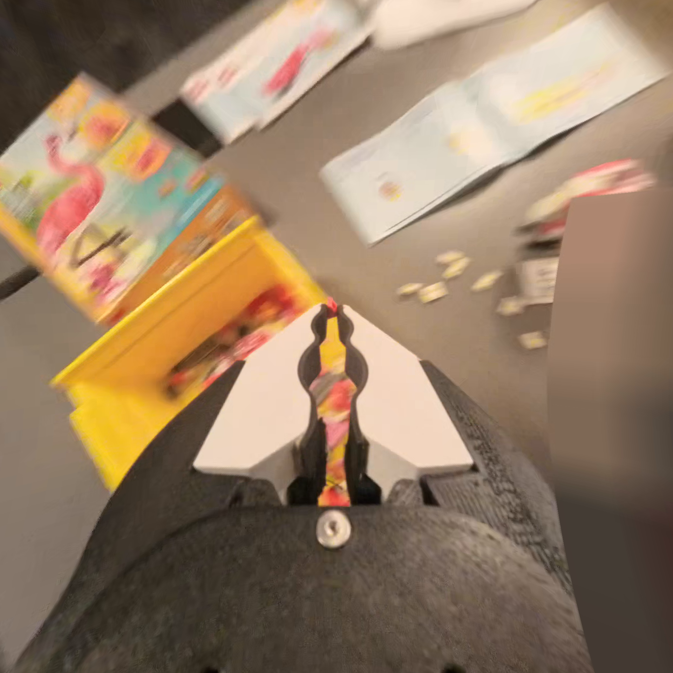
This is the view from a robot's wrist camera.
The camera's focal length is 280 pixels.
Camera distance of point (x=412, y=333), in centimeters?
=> Roughly 31.8 cm from the viewpoint.
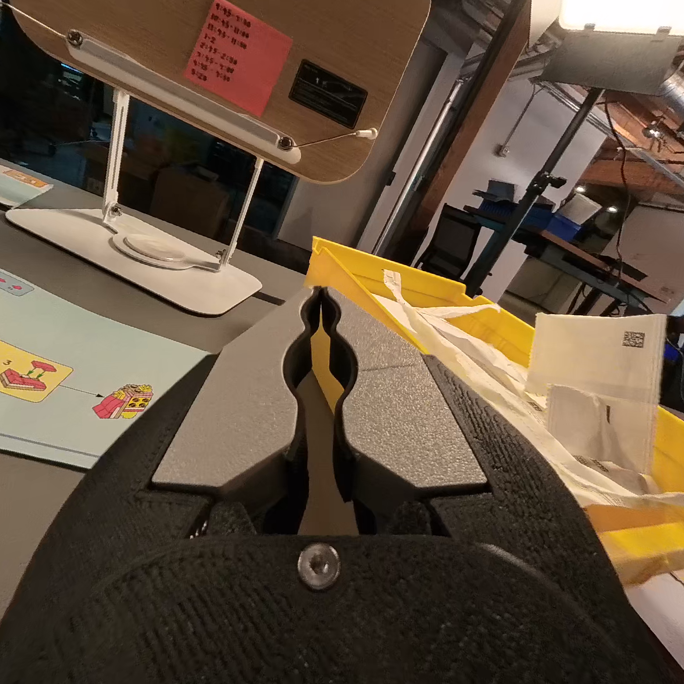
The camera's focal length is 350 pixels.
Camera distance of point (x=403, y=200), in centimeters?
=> Roughly 416.7 cm from the viewpoint.
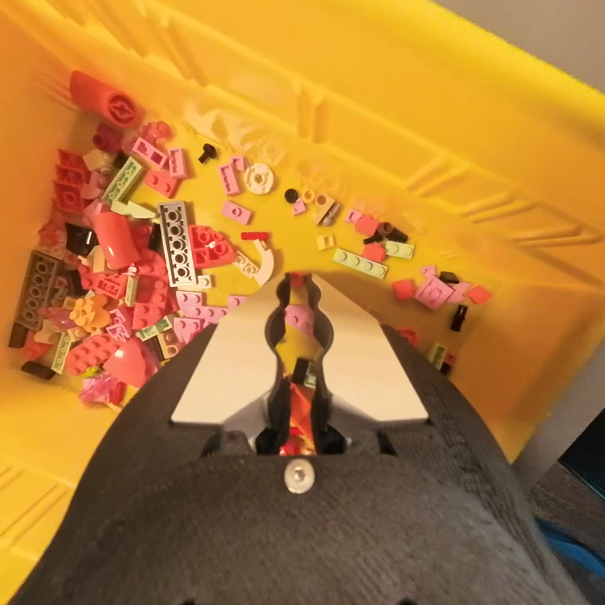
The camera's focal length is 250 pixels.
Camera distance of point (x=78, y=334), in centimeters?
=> Roughly 15.0 cm from the viewpoint.
